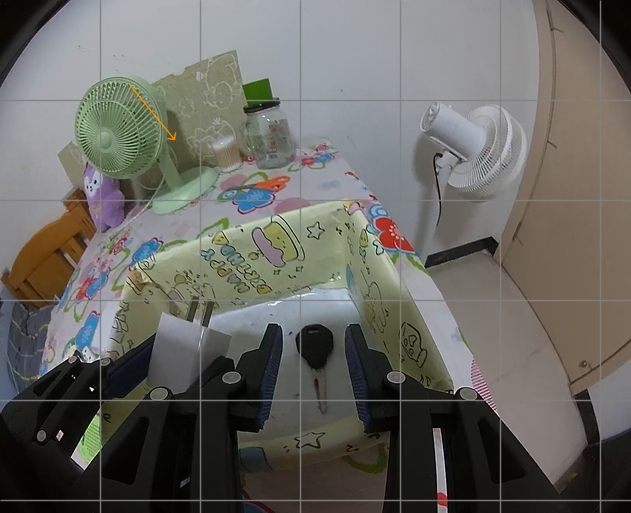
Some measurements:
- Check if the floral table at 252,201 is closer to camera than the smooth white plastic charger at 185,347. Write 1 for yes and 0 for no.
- 0
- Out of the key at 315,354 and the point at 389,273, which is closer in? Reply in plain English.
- The point at 389,273.
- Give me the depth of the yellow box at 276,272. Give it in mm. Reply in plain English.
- Roughly 202 mm.
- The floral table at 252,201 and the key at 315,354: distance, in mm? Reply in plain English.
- ~290 mm
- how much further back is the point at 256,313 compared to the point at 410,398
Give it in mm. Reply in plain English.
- It's 163 mm farther away.
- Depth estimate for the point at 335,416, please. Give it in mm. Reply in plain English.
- Maybe 157 mm.
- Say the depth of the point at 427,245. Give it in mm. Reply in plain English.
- The depth is 961 mm.
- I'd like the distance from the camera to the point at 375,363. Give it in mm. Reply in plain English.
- I'd say 87 mm.
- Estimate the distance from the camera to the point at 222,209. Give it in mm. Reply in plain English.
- 389 mm from the camera.
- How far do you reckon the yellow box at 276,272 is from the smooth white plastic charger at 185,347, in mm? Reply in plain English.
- roughly 106 mm
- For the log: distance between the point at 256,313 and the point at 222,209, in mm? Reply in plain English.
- Best guess: 241 mm.
